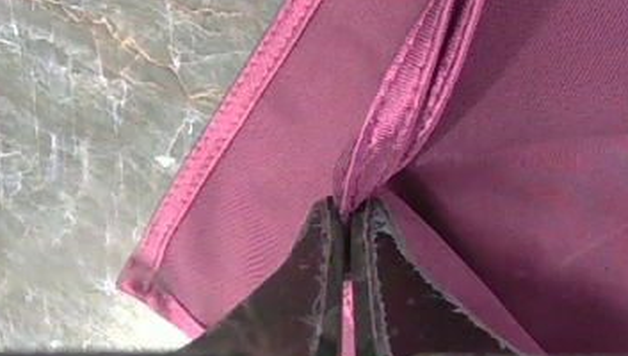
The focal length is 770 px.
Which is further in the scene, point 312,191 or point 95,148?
point 95,148

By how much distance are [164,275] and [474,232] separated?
101mm

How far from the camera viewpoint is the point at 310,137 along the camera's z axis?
0.637 feet

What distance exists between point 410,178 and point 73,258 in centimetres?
14.0

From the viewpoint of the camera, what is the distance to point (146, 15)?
207 mm

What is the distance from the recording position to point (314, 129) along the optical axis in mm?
193

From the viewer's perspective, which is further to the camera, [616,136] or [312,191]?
[312,191]

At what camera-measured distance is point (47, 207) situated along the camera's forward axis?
26.6cm

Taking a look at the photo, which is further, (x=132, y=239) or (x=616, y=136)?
(x=132, y=239)

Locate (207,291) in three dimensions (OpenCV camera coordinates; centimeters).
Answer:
(-3.1, 3.3, 23.3)

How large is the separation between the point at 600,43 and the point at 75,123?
16.1 centimetres

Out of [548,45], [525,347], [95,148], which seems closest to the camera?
[548,45]

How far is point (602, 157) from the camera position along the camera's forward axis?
15.6 cm

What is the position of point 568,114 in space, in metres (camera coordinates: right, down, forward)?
(0.053, -0.013, 0.155)

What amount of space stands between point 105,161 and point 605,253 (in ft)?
0.491

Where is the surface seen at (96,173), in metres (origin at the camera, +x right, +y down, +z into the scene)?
(-0.067, -0.002, 0.245)

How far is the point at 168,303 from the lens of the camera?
242mm

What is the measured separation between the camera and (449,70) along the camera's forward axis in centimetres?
16.0

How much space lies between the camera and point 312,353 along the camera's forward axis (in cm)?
7.8

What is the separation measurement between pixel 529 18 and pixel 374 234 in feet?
0.202

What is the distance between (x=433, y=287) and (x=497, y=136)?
7.5 cm

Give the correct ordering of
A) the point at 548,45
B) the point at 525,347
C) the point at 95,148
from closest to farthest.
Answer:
the point at 548,45 < the point at 525,347 < the point at 95,148

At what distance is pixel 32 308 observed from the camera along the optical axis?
0.297 m
